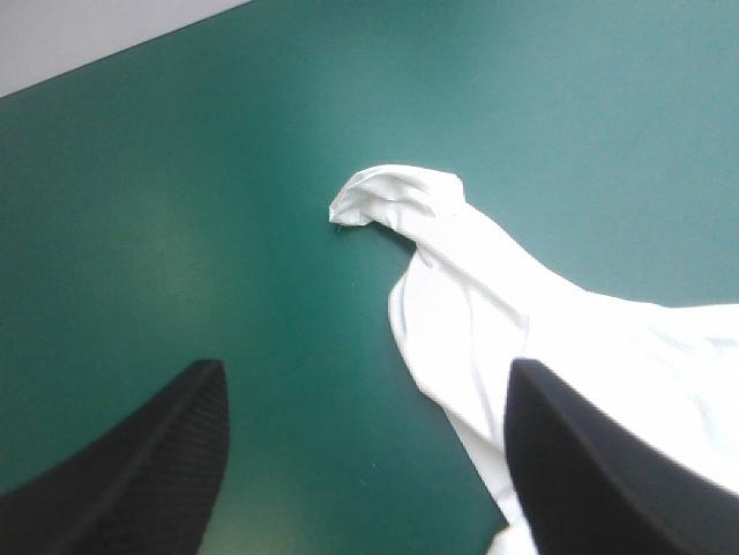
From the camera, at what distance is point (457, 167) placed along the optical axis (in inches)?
17.60

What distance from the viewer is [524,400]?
0.106 meters

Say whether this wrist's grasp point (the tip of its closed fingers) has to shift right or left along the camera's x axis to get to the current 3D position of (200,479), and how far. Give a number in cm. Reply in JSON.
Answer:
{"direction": "left", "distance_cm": 3.1}

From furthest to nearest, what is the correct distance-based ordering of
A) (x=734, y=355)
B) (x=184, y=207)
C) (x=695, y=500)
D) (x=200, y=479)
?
(x=184, y=207) > (x=734, y=355) > (x=200, y=479) > (x=695, y=500)

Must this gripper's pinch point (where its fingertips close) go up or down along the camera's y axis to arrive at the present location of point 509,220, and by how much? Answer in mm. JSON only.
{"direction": "up", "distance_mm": 53}

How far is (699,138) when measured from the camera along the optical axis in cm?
41.7

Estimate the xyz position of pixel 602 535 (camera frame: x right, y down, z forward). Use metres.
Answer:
(0.031, 0.038, 0.076)

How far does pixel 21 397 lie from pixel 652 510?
50.4cm

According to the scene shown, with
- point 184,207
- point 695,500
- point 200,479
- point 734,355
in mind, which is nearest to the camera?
point 695,500

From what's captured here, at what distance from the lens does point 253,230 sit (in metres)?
0.464

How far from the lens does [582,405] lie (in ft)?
0.315

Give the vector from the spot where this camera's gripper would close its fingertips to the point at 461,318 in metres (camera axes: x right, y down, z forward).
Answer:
(0.065, 0.017, 0.276)

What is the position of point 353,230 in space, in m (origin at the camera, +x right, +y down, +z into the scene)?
(-0.008, -0.014, 0.448)

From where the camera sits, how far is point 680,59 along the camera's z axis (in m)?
0.438

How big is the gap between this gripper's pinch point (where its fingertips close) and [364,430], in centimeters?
29.6

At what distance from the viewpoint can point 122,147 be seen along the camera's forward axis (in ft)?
1.690

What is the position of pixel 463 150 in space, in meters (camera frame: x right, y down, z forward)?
(0.078, -0.077, 0.450)

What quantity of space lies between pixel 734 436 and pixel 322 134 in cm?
36.0

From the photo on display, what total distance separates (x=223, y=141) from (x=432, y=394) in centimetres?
27.7

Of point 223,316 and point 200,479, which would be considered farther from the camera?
point 223,316

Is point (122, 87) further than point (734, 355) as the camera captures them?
Yes

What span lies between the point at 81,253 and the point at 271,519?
0.270 m

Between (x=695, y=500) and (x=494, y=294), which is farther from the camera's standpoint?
(x=494, y=294)

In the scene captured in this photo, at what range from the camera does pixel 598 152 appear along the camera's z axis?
0.429 m

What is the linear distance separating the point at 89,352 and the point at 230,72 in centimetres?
26.7

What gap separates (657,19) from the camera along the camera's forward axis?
1.478 feet

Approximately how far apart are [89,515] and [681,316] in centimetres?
39.9
